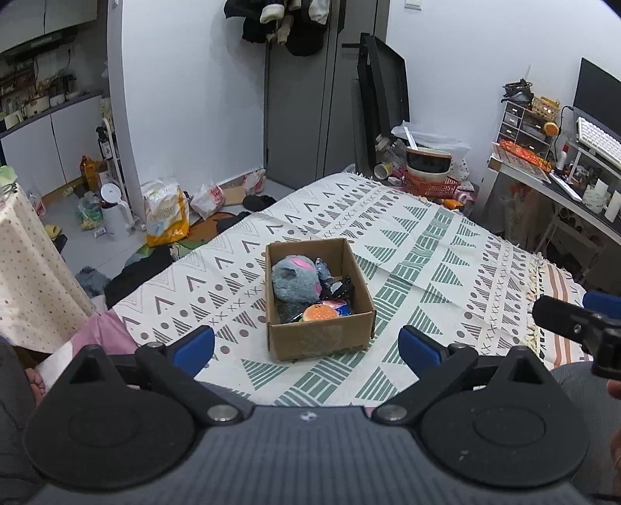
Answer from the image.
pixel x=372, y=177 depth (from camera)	42.5in
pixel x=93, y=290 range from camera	41.3in
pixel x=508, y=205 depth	37.5in
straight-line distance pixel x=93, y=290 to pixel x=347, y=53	65.8in
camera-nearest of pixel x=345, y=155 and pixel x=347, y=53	pixel x=347, y=53
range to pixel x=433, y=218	31.0in
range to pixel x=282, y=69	57.4in
